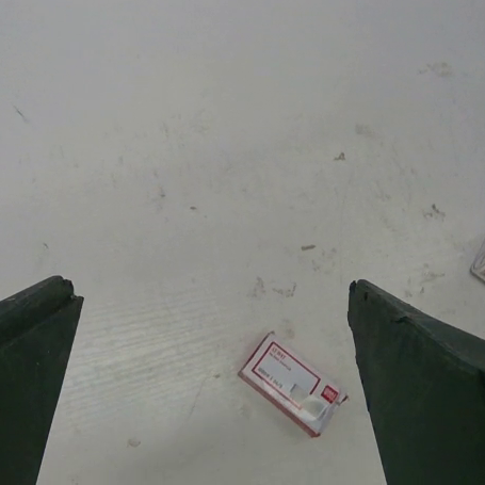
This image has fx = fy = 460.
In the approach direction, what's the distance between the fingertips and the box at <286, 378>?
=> 44 millimeters
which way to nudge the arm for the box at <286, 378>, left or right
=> Right
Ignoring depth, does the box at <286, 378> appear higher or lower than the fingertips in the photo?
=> Lower
